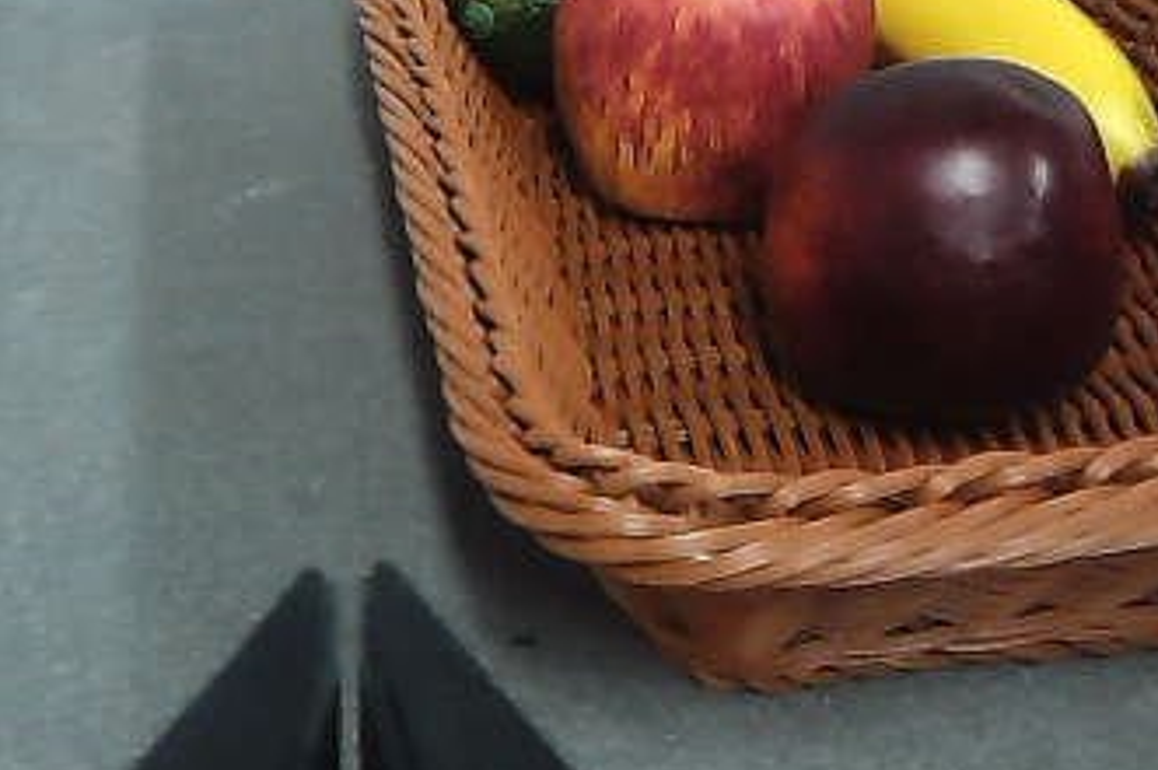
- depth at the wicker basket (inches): 8.5
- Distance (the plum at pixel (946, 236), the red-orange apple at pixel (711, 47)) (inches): 3.0
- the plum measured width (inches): 2.4
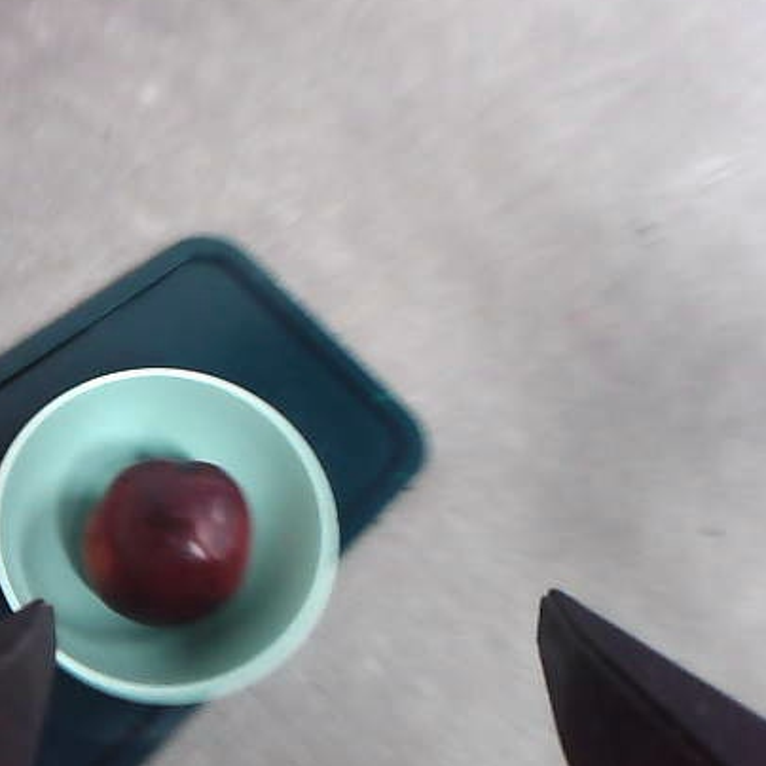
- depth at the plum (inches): 12.0
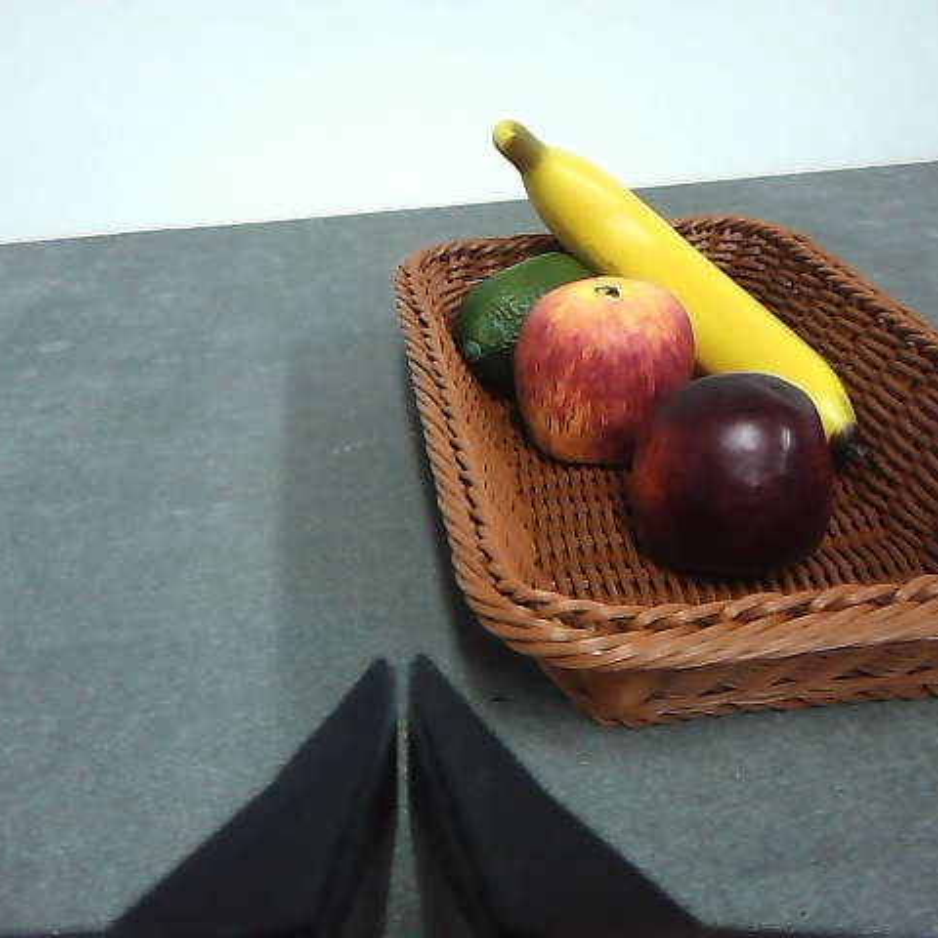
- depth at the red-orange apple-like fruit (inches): 12.7
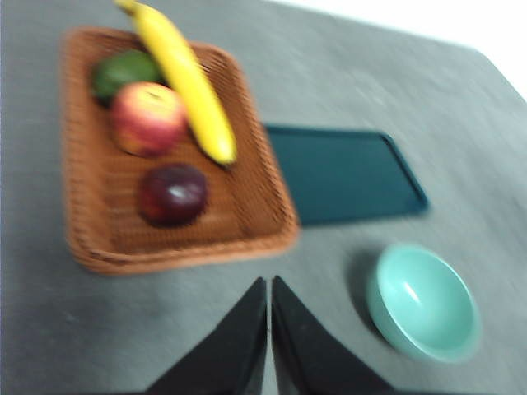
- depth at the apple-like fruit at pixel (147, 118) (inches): 13.9
